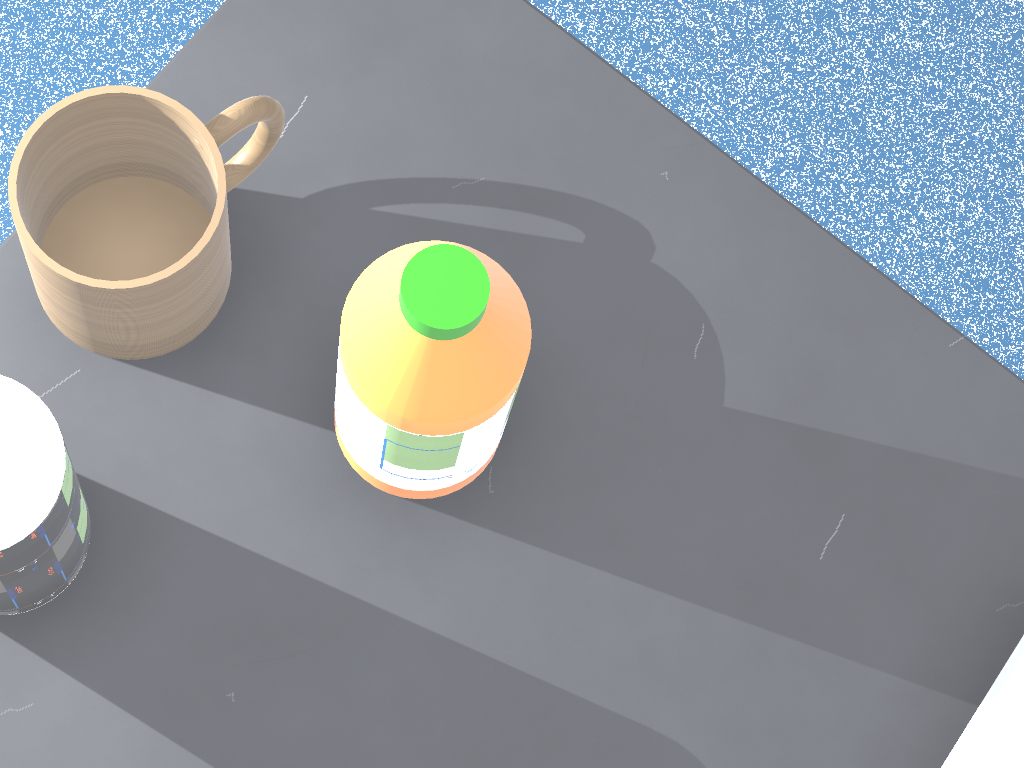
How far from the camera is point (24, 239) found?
35.17 inches

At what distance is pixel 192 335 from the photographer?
0.980 meters

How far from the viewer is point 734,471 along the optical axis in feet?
3.252

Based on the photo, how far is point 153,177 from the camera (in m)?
0.997

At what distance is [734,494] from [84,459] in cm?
25.9

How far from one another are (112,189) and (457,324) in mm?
236

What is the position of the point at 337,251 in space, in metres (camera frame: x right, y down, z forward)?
(-0.071, -0.054, 1.001)

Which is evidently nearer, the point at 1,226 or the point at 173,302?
the point at 173,302

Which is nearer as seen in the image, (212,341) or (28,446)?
(28,446)

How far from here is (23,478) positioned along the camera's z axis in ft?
2.760

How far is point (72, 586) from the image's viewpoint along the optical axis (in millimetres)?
955

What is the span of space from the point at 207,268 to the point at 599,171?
0.605ft

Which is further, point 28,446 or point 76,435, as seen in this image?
point 76,435

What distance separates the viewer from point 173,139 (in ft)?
3.101

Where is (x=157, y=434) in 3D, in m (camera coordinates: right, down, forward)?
(-0.141, 0.020, 0.974)

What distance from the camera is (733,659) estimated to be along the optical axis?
0.971 m

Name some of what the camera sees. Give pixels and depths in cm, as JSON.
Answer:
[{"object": "mug", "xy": [132, 214], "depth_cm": 99.3}]

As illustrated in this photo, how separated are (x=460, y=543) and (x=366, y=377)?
135mm
